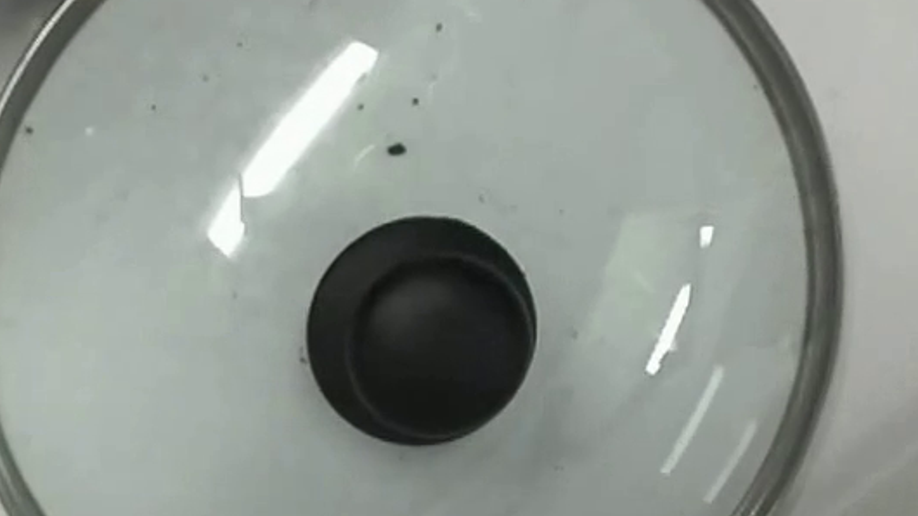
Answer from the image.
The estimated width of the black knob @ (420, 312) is 5.9 cm.
